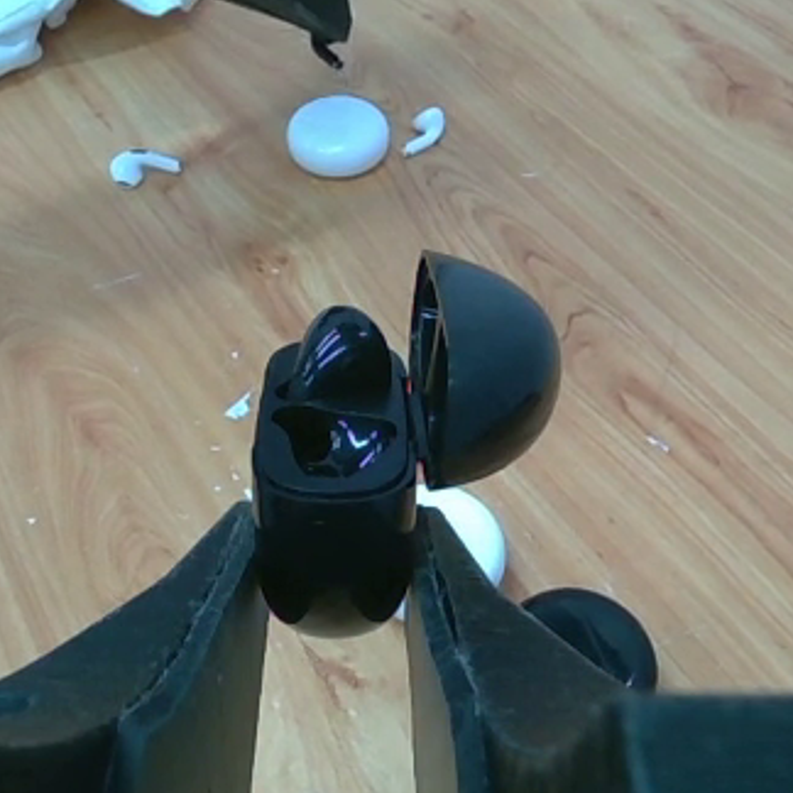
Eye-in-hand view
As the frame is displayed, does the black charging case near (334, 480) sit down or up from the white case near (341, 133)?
down
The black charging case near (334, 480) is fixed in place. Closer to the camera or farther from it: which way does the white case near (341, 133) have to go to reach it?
closer
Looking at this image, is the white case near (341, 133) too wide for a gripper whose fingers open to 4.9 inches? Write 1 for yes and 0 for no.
0
